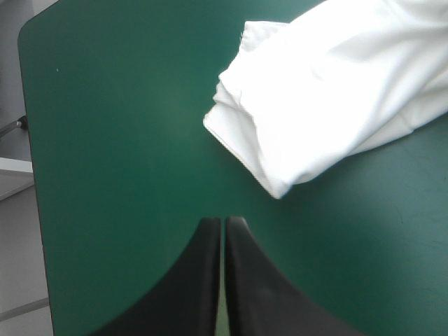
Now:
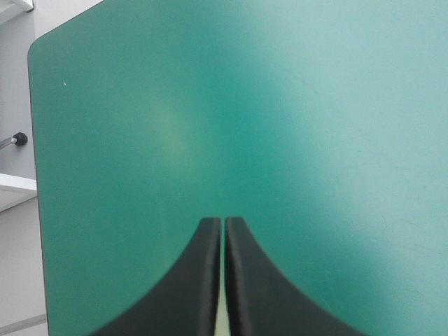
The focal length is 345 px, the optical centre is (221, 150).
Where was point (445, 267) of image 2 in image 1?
out of view
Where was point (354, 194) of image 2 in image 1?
[367, 186]
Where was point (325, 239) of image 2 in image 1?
[335, 236]
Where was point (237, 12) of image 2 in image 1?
out of view
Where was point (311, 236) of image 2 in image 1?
[320, 233]
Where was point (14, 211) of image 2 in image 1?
[24, 195]
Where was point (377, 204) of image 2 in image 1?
[392, 197]
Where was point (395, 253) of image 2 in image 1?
[411, 250]
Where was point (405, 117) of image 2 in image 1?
[424, 100]
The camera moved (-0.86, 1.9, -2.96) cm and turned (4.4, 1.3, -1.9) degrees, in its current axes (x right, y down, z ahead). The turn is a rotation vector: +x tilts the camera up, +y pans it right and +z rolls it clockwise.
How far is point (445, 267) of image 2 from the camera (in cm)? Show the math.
Match in image 1: out of view, so can't triangulate
Estimated depth: about 31.9 cm
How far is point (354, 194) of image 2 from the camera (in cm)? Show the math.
Match in image 1: (367, 186)
Lens distortion: small
With the camera's turn undone = (367, 186) rotated by (-4.4, -1.3, 1.9) degrees = (358, 217)
Parallax in y = 217 - 194 = 23 px
Pixels from centre = 217 - 150 = 67 px
Depth = (focal length * move down - pixels from centre * move ahead) / parallax = (345 * 1.9 - 67 * (-2.96)) / 23 = (655.5 - (-198.32)) / 23 = 853.82 / 23 = 37.1 cm
